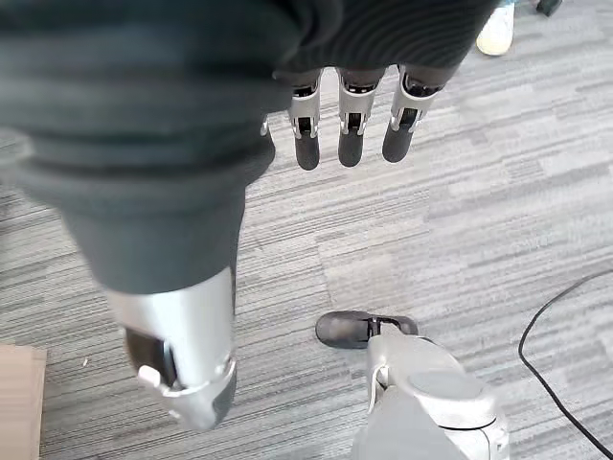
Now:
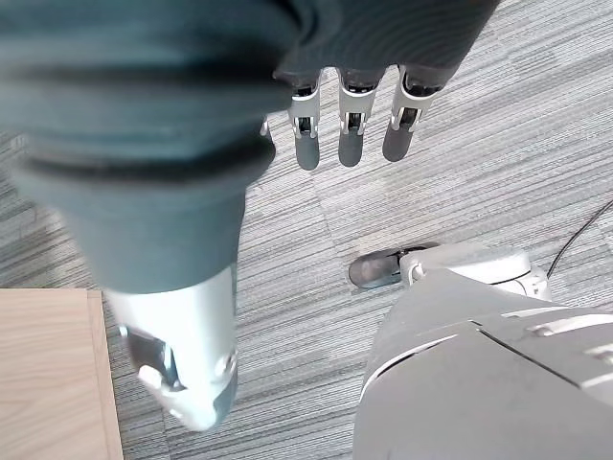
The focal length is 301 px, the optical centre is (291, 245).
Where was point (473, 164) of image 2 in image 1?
[474, 250]
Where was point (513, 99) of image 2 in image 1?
[507, 196]
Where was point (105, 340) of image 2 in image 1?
[40, 415]
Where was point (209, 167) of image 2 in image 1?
on the gripper
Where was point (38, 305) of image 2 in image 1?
out of view
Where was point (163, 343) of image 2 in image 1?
on the gripper
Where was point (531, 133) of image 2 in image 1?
[524, 229]
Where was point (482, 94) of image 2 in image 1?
[479, 189]
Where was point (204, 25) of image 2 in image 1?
on the gripper
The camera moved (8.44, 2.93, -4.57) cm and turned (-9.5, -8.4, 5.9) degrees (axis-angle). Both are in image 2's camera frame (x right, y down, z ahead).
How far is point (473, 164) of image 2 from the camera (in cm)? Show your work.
In image 1: (474, 250)
Lens distortion: small
With the camera's turn undone = (474, 250) rotated by (9.5, 8.4, -5.9) degrees = (542, 174)
Shift in x = 542 - 473 = 69 px
Pixels from centre = 542 - 291 = 251 px
Depth = (focal length * move right - pixels from centre * move ahead) / shift = (301 * 8.44 - 251 * (-4.57)) / 69 = (2540.44 - (-1147.07)) / 69 = 3687.51 / 69 = 53.4 cm
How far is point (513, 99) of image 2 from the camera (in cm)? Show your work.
In image 1: (507, 196)
Lens distortion: small
With the camera's turn undone = (507, 196) rotated by (9.5, 8.4, -5.9) degrees = (586, 103)
Shift in x = 586 - 513 = 73 px
Pixels from centre = 586 - 291 = 295 px
Depth = (focal length * move right - pixels from centre * move ahead) / shift = (301 * 8.44 - 295 * (-4.57)) / 73 = (2540.44 - (-1348.15)) / 73 = 3888.59 / 73 = 53.3 cm
